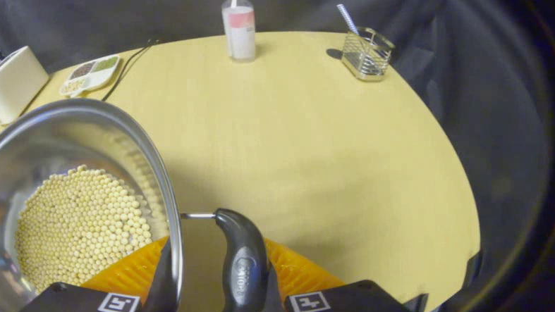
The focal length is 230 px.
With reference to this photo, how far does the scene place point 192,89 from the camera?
0.390 metres

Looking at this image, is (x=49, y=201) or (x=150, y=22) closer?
(x=49, y=201)

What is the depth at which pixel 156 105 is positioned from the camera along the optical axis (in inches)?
14.11

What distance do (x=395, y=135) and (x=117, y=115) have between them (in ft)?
1.316

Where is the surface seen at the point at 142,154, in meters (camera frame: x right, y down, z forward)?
(-0.090, 0.000, 0.133)

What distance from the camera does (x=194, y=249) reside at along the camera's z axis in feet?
0.758

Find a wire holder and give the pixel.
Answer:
[366,53]

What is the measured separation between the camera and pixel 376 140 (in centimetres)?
35.2

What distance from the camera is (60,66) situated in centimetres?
43.3

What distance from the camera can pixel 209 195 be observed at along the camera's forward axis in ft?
0.899

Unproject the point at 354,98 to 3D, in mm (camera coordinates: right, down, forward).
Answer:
(152, -117, 406)

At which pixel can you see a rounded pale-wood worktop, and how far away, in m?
(322, 169), 0.313 m

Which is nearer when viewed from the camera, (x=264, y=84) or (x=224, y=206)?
(x=224, y=206)

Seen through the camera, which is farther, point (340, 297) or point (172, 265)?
point (172, 265)

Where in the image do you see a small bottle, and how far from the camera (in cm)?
[238,23], 36.2 cm

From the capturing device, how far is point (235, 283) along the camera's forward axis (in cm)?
9.5

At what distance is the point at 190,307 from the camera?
188 mm

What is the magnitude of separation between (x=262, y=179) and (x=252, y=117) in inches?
4.80

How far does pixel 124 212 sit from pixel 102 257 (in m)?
0.056

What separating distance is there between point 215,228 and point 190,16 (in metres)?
0.580
